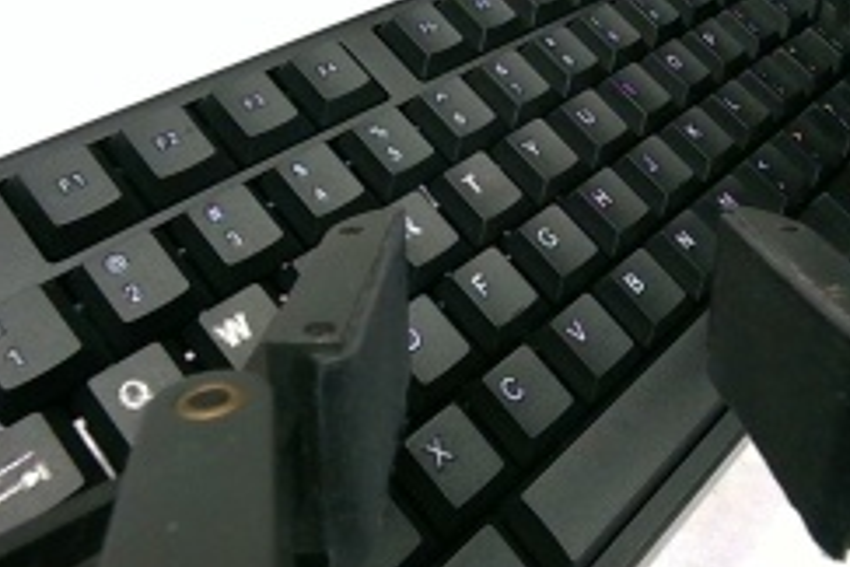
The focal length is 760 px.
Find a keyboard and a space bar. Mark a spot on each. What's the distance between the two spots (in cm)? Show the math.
Keyboard: at (627, 85), depth: about 19.4 cm
Space bar: at (599, 481), depth: about 13.7 cm
Difference across the image: about 8.2 cm
Depth difference = 19.4 - 13.7 = 5.7 cm
Distance = sqrt(difference across the image^2 + depth difference^2) = sqrt(8.2^2 + 5.7^2) = 10.0 cm
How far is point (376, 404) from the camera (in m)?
0.083
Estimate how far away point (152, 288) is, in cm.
12.9
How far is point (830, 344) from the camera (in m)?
0.073
